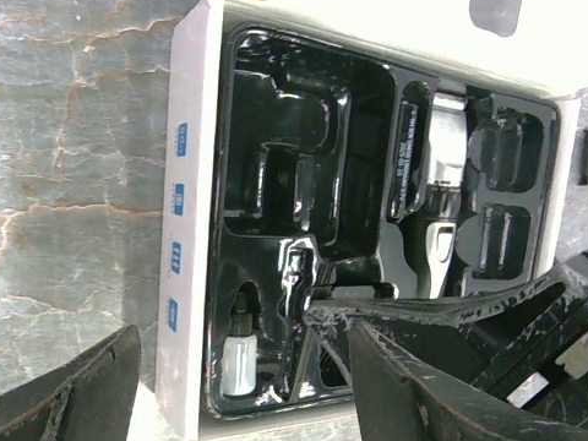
<question>How far from the camera would you say the small bottle is? Answer in millimeters.</question>
<answer>Approximately 249 mm.</answer>
<question>I'm curious how long the small bottle is. Answer in millimeters.</question>
<answer>around 55 mm</answer>
